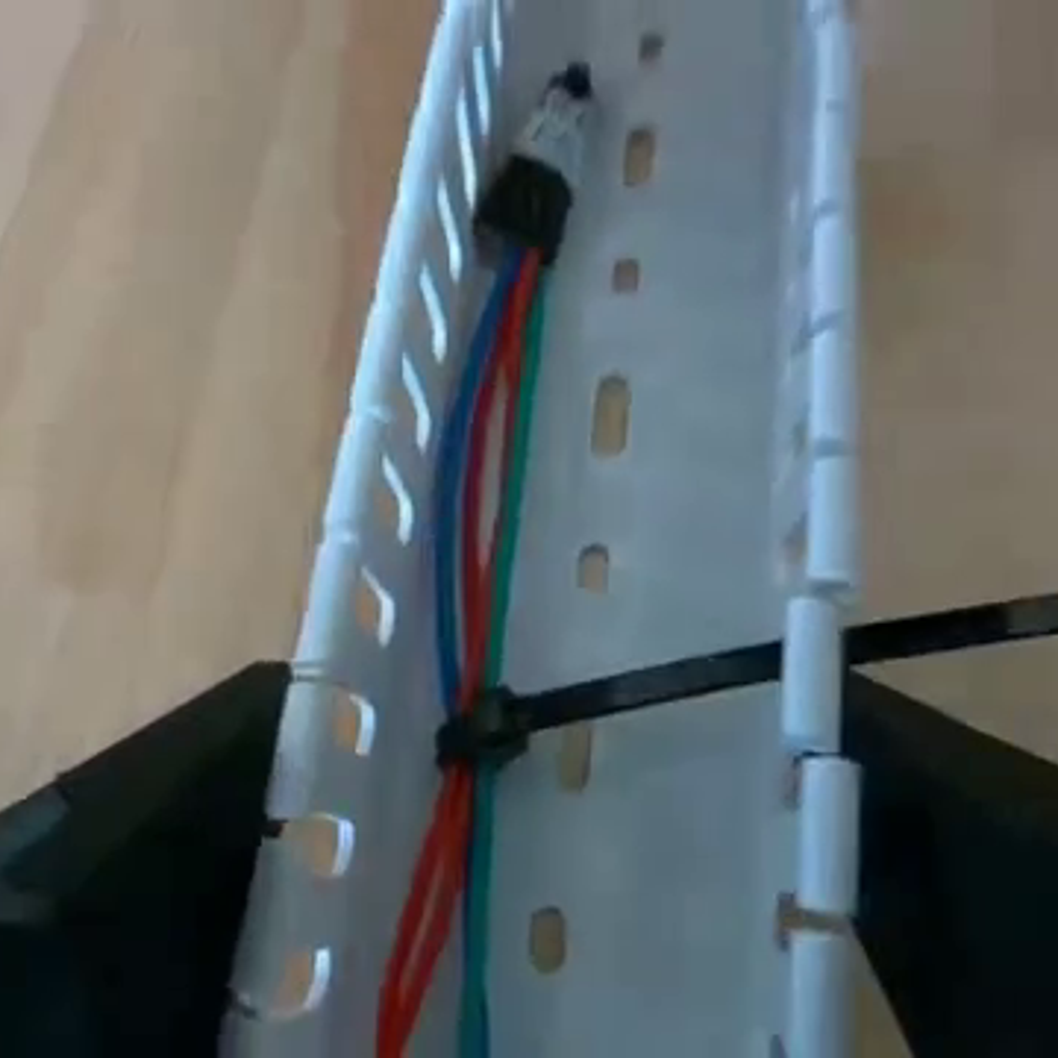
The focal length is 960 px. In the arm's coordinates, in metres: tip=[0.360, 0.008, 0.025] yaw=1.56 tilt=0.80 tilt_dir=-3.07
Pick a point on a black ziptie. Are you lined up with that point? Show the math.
Black ziptie: at (465, 733)
Where the gripper would land if it went straight down: (547, 746)
Error right in the picture ≈ -0.010 m
Error up in the picture ≈ 0.000 m
Picture right, in the arm's axes = (cos(yaw), sin(yaw)) = (cos(1.56), sin(1.56)) = (0.011, 1.000)
Picture up, in the arm's axes = (-sin(yaw), cos(yaw)) = (-1.000, 0.011)
Move = error right × picture right + error up × picture up = -0.010 × (0.011, 1.000) + 0.000 × (-1.000, 0.011) = (0.000, -0.010) m
Goal = tip + move = (0.360, 0.008) + (0.000, -0.010) = (0.360, -0.002) m
Length of the move = √(0.000² + (-0.010)²) = 0.010 m
Lined up (within 0.02 m)? 0.010 < 0.02, so yes
